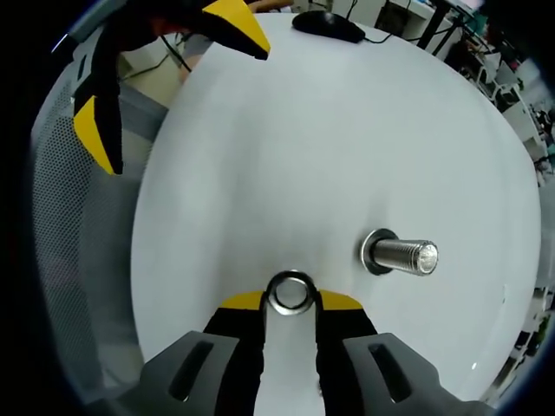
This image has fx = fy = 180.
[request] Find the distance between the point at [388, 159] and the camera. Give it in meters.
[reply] 0.146 m
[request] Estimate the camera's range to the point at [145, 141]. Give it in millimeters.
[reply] 161 mm
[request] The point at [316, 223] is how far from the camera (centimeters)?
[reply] 14.1 cm
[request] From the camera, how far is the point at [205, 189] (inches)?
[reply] 5.8 in
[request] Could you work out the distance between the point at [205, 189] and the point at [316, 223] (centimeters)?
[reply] 9.6 cm
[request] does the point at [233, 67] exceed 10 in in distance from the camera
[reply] no
